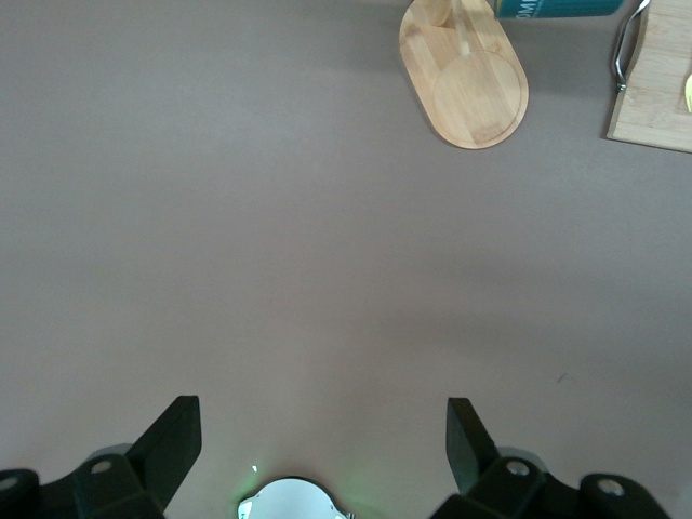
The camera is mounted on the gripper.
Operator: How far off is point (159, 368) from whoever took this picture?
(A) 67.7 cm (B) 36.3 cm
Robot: (A)
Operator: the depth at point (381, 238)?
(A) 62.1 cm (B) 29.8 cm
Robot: (A)
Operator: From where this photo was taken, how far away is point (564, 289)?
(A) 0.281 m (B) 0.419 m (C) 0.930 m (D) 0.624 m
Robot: (D)
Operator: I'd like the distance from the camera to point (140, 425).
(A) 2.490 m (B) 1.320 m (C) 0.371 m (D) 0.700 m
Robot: (D)
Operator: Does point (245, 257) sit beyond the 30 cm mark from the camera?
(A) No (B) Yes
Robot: (B)
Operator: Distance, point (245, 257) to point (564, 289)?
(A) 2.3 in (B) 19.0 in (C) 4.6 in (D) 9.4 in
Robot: (B)
